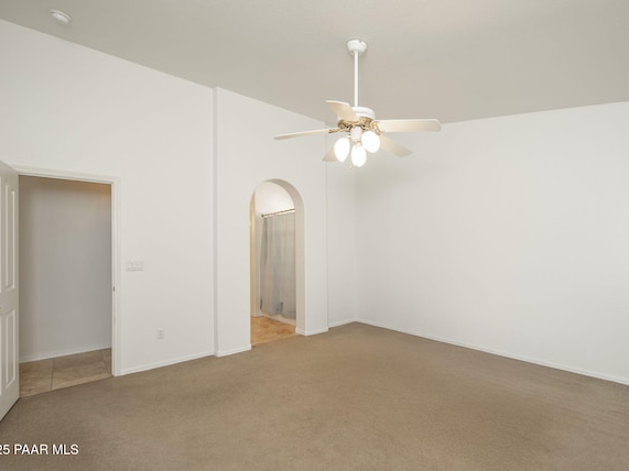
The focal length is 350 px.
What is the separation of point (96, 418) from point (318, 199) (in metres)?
3.63

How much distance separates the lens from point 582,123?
12.1 ft

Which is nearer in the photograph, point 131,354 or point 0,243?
point 0,243

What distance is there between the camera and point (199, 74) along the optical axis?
378cm

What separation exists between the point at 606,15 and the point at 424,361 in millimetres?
3451

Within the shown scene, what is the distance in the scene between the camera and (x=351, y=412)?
9.22ft

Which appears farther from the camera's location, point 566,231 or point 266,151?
point 266,151

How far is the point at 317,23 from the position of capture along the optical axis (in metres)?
2.71

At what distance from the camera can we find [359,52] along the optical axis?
118 inches

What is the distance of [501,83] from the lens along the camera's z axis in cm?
342

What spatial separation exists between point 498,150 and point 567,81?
109 cm

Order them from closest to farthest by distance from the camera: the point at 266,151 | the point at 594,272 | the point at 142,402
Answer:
1. the point at 142,402
2. the point at 594,272
3. the point at 266,151

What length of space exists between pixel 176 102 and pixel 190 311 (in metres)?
2.35

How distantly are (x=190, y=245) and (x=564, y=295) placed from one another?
13.7 ft

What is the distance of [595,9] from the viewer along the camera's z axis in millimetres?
2319

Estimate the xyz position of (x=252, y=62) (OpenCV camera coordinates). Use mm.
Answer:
(-596, -1684, 3410)

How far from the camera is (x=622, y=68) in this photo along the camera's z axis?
2938mm

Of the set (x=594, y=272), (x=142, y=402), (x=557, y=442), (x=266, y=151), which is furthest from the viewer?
(x=266, y=151)

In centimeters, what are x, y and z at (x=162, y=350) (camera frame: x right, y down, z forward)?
(-163, 124, 381)

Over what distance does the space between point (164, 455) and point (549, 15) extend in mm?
3953

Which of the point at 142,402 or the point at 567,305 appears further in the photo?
the point at 567,305

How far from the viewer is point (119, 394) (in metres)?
3.12

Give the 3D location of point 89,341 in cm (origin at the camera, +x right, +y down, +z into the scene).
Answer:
(-285, 135, 452)
